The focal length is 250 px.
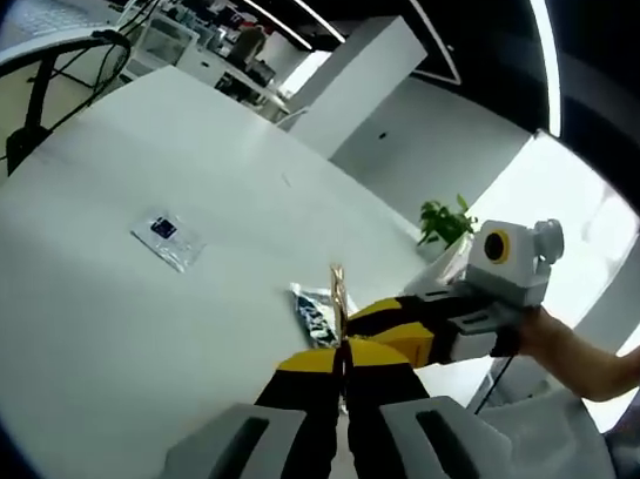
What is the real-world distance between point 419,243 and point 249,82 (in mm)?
2180

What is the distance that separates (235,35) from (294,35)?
2.041m

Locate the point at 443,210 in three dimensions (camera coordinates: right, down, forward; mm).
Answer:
(594, -135, 1093)

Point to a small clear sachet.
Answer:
[169, 236]

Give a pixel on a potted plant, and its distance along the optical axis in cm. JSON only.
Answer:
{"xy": [444, 224], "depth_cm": 106.7}

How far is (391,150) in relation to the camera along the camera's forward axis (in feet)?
10.372

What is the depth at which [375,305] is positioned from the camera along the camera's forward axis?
18.2 centimetres

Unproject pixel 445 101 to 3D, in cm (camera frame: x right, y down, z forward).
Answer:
(173.4, -191.3, 275.4)

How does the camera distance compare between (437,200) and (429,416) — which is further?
(437,200)

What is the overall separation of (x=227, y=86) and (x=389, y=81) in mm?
2140

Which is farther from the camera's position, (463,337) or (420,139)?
(420,139)

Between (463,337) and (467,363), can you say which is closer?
(463,337)

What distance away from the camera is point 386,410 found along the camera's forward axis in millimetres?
53

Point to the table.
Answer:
(94, 321)

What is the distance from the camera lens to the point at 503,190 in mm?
2112

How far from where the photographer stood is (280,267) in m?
0.310

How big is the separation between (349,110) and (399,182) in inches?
43.64

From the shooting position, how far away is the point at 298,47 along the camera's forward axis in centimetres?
481.1

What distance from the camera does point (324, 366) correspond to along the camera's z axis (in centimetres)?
8.2

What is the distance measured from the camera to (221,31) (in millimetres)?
3114
